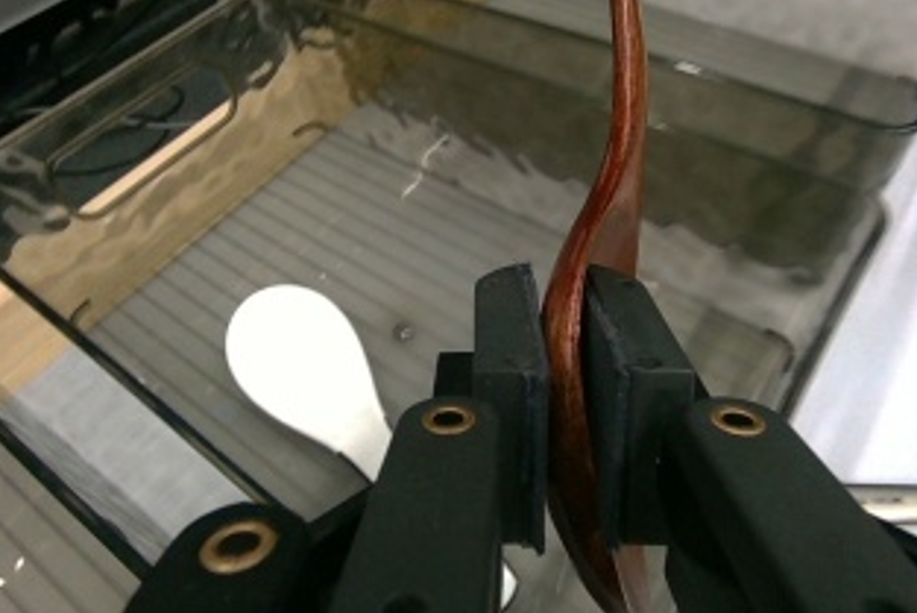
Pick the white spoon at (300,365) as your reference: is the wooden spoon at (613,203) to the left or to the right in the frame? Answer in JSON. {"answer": "right"}
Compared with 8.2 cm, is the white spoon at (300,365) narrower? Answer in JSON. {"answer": true}
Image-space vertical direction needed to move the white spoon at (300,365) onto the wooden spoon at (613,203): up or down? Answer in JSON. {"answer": "up"}
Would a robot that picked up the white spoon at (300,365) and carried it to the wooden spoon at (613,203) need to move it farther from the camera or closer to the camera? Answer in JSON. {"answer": "closer"}
